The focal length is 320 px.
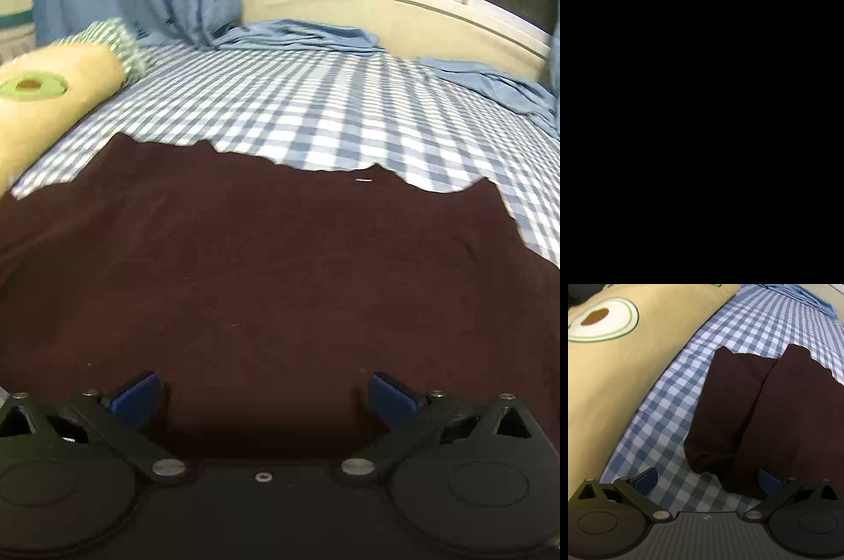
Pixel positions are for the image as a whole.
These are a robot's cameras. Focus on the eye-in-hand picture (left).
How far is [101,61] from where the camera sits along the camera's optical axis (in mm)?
486

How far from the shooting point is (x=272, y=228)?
11.21 inches

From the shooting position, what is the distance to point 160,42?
0.92 meters

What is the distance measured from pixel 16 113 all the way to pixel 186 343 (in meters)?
0.51

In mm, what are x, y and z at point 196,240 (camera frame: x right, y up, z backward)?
(-73, 35, -273)

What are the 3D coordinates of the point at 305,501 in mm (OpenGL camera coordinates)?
(5, -37, -45)

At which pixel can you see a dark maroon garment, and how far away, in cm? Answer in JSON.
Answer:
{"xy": [242, 276], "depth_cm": 23.7}

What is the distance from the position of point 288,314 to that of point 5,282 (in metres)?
0.27

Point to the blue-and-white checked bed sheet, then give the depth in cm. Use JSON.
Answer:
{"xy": [303, 99], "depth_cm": 50.8}

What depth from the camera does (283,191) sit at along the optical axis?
0.32 meters

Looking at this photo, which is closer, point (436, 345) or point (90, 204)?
point (436, 345)

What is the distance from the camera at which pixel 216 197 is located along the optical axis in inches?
12.43

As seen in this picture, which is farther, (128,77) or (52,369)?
(128,77)

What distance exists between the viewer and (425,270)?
0.26 meters

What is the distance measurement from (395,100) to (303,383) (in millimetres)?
598

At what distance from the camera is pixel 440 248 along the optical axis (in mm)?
279

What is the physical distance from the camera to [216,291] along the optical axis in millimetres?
227

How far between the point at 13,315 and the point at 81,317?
0.259 feet

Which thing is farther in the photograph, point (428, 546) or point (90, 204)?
point (90, 204)
